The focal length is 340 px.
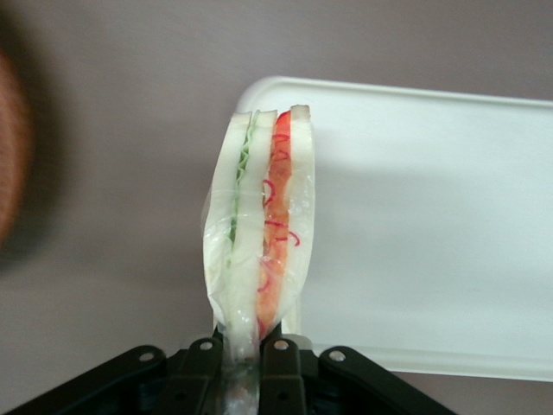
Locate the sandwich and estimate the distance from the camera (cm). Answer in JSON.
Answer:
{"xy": [259, 225], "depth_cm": 13.3}

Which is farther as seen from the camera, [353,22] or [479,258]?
[479,258]

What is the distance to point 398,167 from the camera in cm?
28.5

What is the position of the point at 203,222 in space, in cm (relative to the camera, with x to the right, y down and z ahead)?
(-5.8, 0.8, 25.6)

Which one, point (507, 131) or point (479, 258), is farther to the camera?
point (479, 258)

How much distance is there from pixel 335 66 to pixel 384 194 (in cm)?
11.4

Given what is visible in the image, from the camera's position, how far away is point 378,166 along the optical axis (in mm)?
285

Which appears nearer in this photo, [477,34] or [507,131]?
[477,34]

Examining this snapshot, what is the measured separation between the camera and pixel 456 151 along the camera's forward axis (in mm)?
281

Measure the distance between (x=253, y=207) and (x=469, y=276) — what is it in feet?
0.884

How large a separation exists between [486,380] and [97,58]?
479mm

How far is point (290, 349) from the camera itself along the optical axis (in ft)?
0.377

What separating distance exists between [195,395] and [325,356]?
0.044 meters

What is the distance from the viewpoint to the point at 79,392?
0.093 meters

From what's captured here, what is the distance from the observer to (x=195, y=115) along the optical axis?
27.5 centimetres

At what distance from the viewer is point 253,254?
129 mm

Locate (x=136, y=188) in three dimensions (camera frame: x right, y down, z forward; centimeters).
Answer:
(-12.5, -2.1, 29.2)

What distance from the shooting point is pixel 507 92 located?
0.267m
